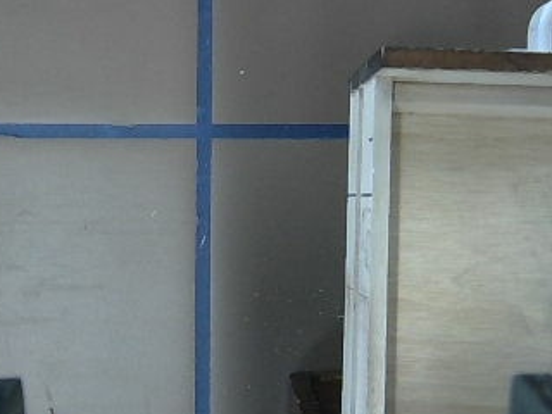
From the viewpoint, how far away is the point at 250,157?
0.53 metres

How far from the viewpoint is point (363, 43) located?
0.53m

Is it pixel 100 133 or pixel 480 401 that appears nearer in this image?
pixel 480 401

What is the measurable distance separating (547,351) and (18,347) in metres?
0.33

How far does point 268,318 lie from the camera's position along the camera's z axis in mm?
546

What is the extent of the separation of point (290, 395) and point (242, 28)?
0.25 metres

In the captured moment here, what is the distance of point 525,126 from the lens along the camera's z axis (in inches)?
17.11

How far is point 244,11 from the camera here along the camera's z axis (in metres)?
0.52

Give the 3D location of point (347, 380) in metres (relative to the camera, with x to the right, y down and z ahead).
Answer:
(0.037, 0.091, 0.431)

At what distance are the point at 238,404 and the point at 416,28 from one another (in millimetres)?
277

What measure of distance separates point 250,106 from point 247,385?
7.43 inches

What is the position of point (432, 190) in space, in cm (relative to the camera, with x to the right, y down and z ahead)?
(8.1, -0.9, 43.1)

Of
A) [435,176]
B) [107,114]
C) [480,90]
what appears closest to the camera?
[480,90]

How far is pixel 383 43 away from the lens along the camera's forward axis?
1.734 feet

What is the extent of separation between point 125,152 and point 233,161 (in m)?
0.07

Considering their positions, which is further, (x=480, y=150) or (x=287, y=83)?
(x=287, y=83)

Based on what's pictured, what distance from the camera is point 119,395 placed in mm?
544

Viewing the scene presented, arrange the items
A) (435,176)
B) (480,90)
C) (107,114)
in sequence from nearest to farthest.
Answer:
(480,90), (435,176), (107,114)

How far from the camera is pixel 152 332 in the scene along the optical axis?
0.54m

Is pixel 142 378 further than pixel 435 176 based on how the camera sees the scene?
Yes

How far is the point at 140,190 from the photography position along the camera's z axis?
1.727 ft

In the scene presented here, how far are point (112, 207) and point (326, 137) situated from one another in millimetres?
148

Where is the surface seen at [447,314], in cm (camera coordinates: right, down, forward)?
(8.9, 5.6, 43.1)
